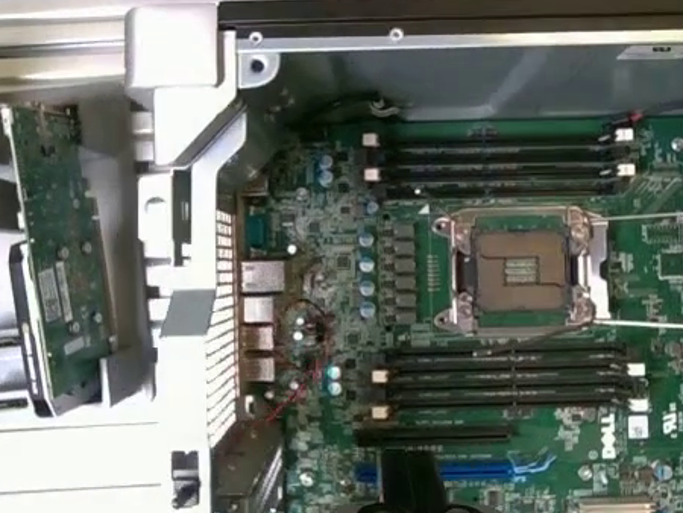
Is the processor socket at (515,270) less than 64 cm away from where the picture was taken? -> yes
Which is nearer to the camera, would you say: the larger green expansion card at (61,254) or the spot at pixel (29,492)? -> larger green expansion card at (61,254)
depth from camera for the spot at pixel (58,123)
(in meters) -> 0.328
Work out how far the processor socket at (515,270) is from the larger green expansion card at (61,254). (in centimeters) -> 25.4
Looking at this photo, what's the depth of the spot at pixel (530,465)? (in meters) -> 0.341
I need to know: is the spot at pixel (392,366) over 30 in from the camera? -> no
